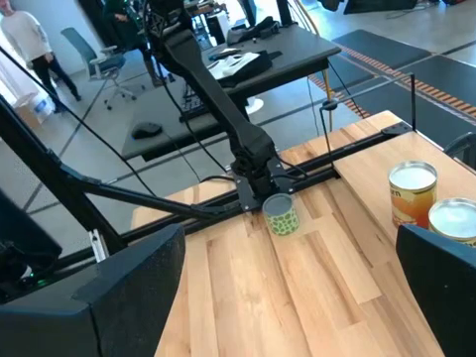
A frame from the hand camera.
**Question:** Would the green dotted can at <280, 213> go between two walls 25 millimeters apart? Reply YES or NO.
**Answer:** NO

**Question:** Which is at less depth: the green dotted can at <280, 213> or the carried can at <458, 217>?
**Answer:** the carried can

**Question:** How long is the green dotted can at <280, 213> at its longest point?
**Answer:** 82 millimeters

